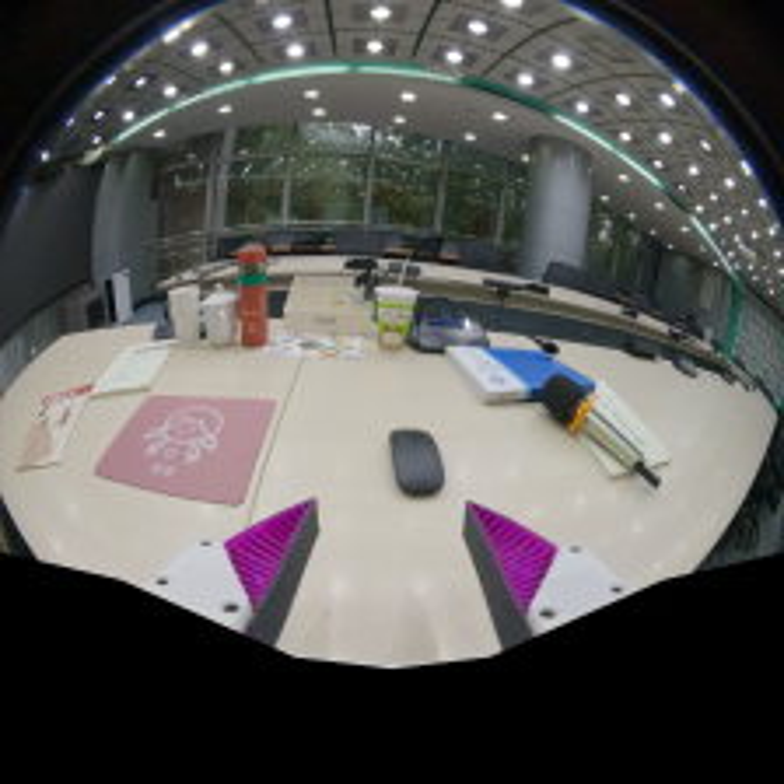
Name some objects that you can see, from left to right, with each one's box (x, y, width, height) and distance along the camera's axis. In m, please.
pink mouse pad: [94, 396, 182, 108], 0.333 m
white cup: [168, 287, 32, 59], 0.556 m
red bottle: [238, 245, 32, 101], 0.585 m
sticker sheet: [262, 332, 98, 28], 0.664 m
green and white cup: [374, 287, 42, 63], 0.600 m
black computer mouse: [388, 430, 56, 67], 0.343 m
blue and white box: [444, 346, 151, 56], 0.555 m
black microphone: [542, 374, 120, 112], 0.450 m
white notepad: [578, 382, 90, 94], 0.524 m

